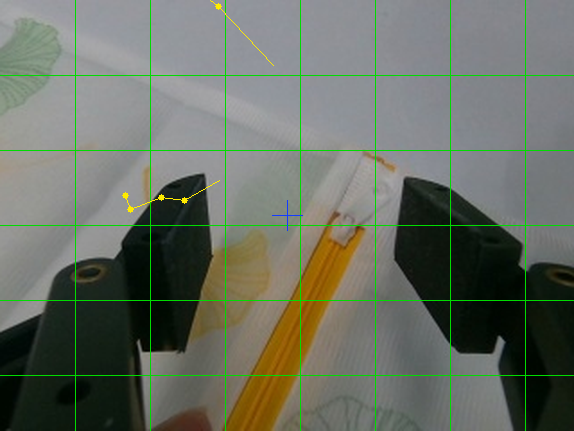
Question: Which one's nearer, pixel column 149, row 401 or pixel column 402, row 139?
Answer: pixel column 149, row 401

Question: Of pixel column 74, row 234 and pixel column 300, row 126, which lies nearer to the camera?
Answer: pixel column 74, row 234

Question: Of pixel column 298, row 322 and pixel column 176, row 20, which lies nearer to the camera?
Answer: pixel column 298, row 322

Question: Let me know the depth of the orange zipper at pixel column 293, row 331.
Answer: about 4.5 inches

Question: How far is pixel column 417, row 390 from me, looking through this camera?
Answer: about 4.4 inches

